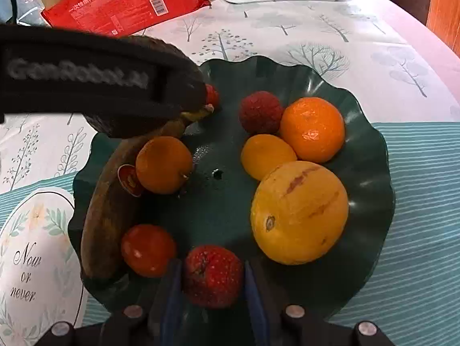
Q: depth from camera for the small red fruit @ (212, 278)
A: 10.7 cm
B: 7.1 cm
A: A: 10.7 cm
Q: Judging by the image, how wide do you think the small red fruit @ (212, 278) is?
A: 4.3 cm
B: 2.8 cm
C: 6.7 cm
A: B: 2.8 cm
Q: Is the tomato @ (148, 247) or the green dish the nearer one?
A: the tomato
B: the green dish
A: A: the tomato
